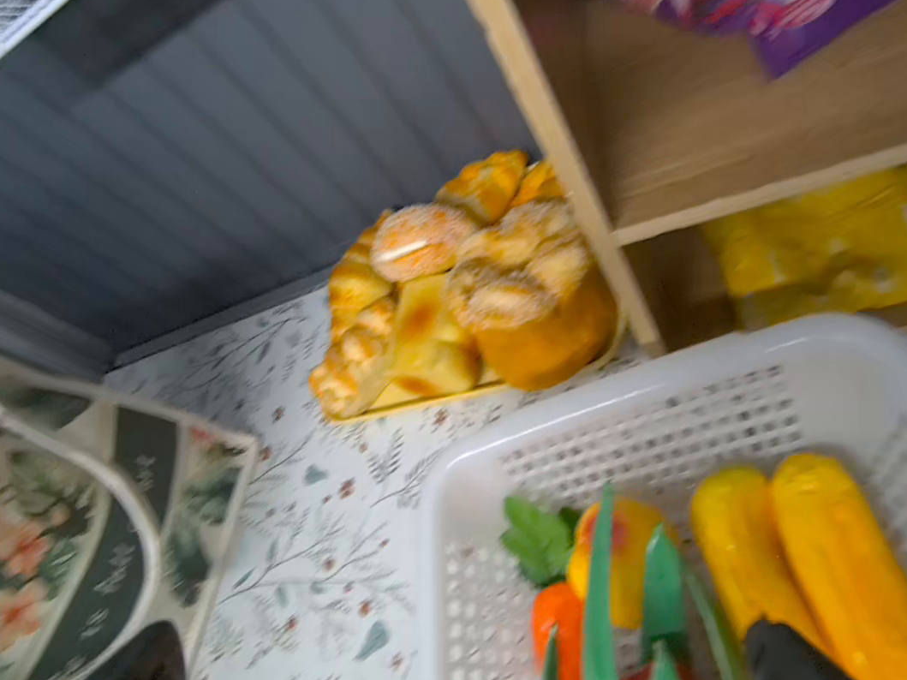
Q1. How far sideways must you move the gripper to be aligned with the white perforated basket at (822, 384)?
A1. 18.0 centimeters right.

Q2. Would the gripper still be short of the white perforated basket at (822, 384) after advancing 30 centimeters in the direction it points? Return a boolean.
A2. False

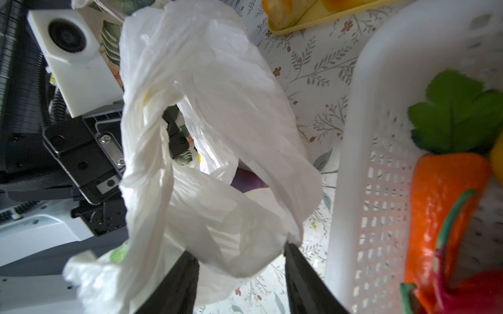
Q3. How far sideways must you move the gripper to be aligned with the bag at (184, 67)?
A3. 2.8 centimeters left.

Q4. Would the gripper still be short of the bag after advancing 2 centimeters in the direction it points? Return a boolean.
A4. True

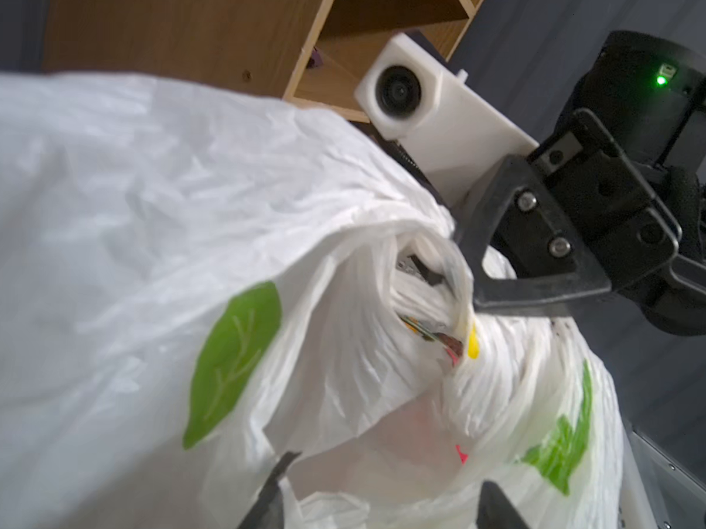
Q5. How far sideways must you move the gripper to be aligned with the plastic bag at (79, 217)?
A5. 4.5 centimeters left.

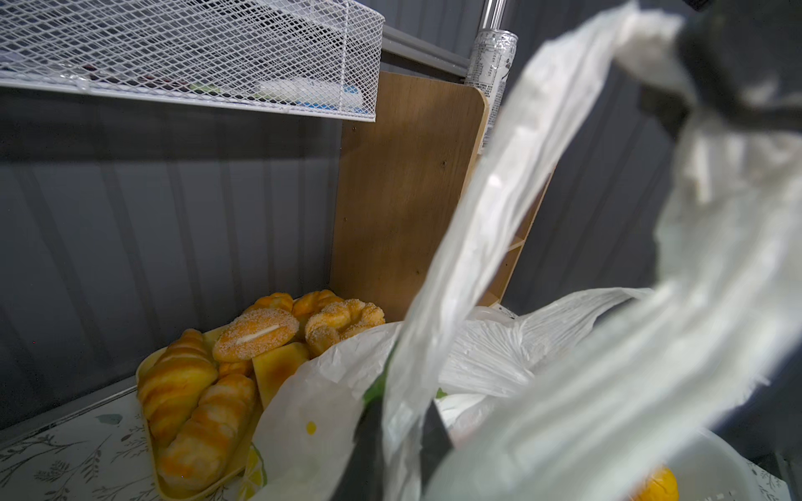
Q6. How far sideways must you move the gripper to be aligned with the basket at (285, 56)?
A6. 11.7 centimeters left.

